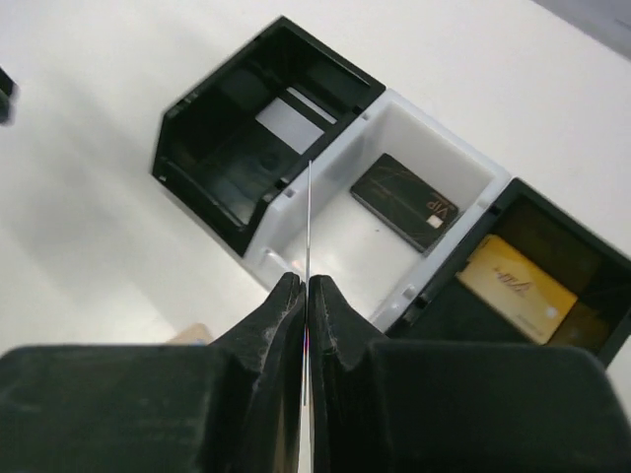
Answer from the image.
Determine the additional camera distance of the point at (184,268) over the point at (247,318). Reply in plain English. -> Subtracting the depth of the point at (247,318) from that of the point at (184,268) gives 0.251m.
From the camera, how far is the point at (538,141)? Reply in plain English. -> The range from the camera to the point at (538,141) is 0.386m.
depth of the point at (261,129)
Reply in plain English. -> The range from the camera to the point at (261,129) is 0.385m.
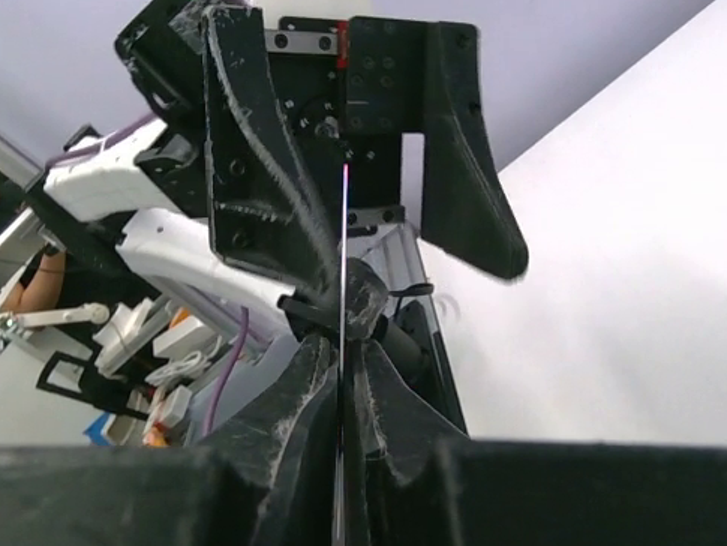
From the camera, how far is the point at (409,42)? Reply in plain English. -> The range from the camera to the point at (409,42) is 0.267m.
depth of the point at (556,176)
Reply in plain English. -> The range from the camera to the point at (556,176) is 0.623m.
